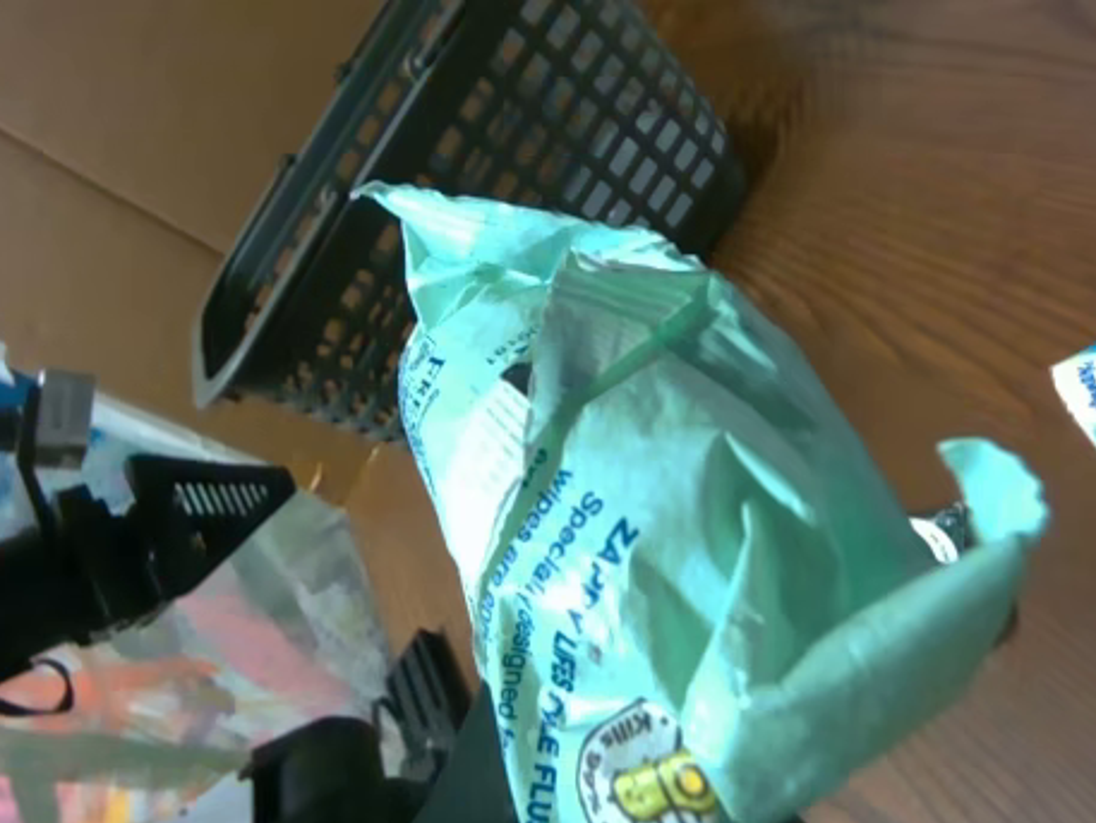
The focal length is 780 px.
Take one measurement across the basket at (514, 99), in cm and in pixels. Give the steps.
Actual span ≈ 43.1 cm
Opposite edges: (194, 340), (668, 53)
Apparent span = √((668 - 194)² + (340 - 53)²) = 554 px
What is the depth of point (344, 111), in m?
0.715
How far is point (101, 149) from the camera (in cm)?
75.0
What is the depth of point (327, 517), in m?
1.006
